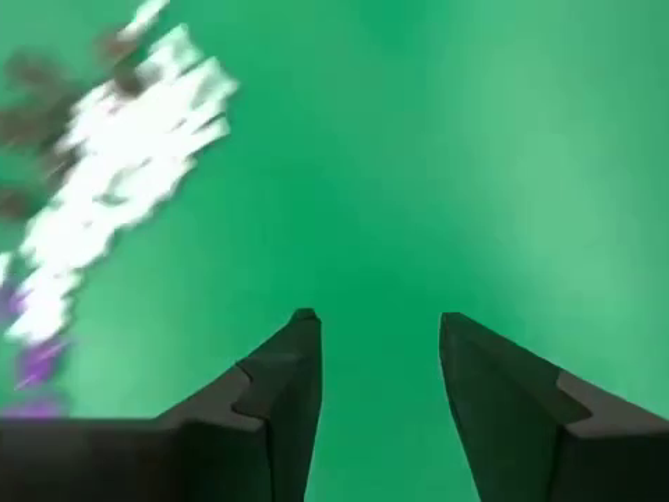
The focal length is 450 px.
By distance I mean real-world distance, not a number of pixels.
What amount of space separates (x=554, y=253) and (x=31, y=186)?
30.3 centimetres

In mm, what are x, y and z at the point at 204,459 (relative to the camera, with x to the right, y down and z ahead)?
(-11, 18, 38)

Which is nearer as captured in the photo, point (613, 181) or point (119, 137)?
point (613, 181)

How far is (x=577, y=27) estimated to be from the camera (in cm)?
21.2

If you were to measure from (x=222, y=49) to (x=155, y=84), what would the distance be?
43 mm

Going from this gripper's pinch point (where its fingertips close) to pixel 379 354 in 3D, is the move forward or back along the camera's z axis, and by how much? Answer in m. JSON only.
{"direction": "forward", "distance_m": 0.109}

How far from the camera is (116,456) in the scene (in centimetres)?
3.5

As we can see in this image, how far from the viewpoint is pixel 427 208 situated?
0.724 feet

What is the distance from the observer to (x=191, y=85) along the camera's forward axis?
0.834 feet

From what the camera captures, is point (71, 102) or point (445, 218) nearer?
point (445, 218)

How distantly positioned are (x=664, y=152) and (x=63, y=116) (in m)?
0.322

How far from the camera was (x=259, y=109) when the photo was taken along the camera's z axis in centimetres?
25.3

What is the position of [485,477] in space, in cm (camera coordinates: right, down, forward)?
(2.7, 4.0, 8.0)

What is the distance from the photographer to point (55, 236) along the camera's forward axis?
10.70 inches

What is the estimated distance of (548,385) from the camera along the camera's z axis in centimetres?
6.7

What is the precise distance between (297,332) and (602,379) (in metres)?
0.162

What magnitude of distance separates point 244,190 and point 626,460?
0.225 meters

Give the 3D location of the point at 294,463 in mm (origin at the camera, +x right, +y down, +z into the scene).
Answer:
(-7, 35, 74)

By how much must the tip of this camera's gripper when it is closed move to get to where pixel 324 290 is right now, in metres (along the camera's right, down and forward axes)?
(-0.017, 0.001, 0.120)

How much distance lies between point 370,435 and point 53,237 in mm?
217

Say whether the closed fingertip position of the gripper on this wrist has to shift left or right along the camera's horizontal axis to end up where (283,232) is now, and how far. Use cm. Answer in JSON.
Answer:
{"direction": "left", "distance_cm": 3.8}

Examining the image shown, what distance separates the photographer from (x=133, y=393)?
0.251 meters

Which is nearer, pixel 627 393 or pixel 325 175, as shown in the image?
pixel 627 393

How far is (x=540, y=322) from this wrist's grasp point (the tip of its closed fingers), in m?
0.122

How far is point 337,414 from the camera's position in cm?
21.9
